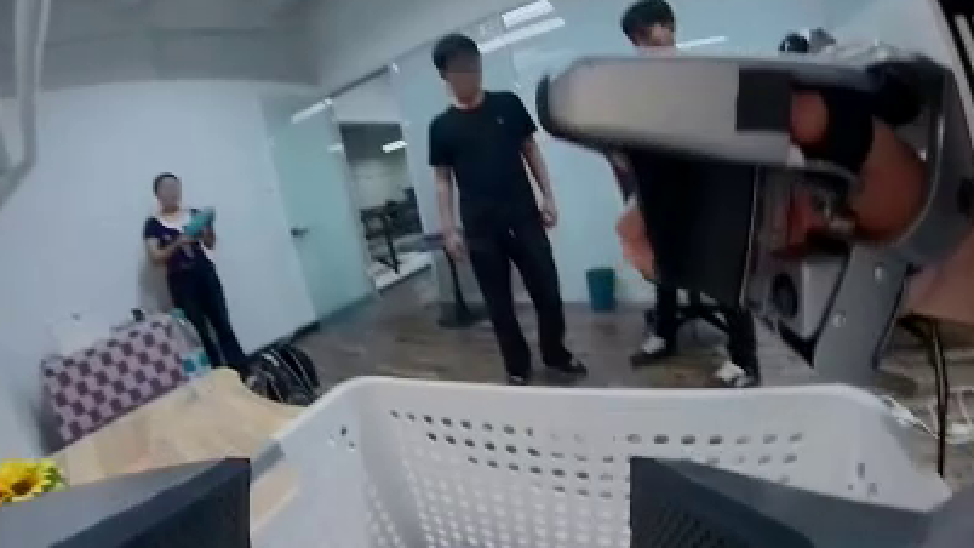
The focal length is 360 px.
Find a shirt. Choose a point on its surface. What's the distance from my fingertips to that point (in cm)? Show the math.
Where the fingertips would meet: pixel (473, 461), depth ≈ 11.0 cm
Shirt: pixel (478, 141), depth ≈ 156.1 cm
Forward = object depth - fingertip depth = 156.1 - 11.0 = 145.1 cm
Right of the fingertips ≈ 12.5 cm
Down from the fingertips ≈ -73.4 cm
Total distance = sqrt(forward^2 + right^2 + down^2) = sqrt(145.1^2 + 12.5^2 + (-73.4)^2) = 163.1 cm
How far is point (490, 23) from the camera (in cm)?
242.6
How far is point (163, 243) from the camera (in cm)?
203.7
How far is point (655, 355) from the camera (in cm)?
187.4
